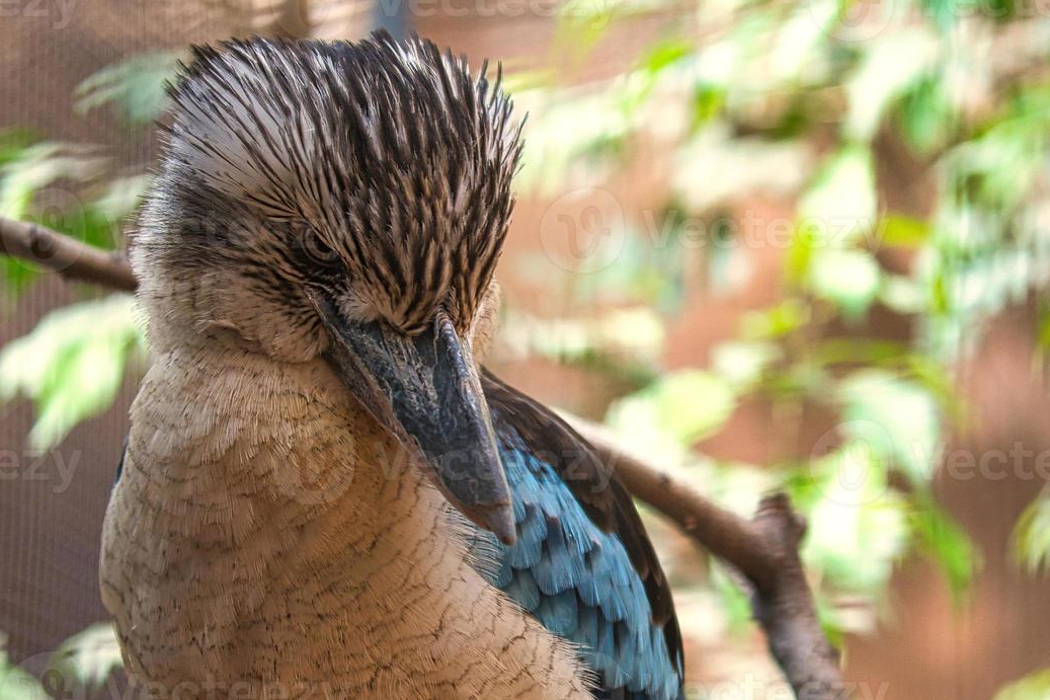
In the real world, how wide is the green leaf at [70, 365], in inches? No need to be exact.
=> Roughly 1in
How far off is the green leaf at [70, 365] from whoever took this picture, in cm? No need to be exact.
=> Roughly 55cm
